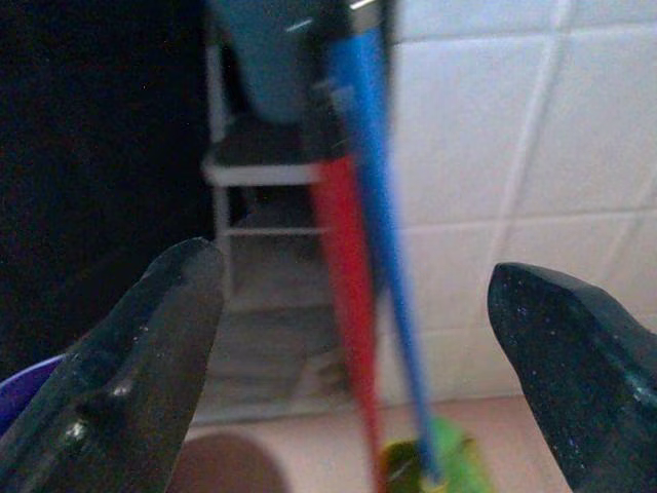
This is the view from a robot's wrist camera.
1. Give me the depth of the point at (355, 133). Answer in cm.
23.8 centimetres
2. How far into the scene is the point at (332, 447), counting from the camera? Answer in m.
0.862 metres
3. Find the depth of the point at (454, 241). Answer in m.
0.625 metres
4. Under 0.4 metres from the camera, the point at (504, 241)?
No
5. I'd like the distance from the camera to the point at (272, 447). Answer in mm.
863 millimetres
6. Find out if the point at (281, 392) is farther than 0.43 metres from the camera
Yes
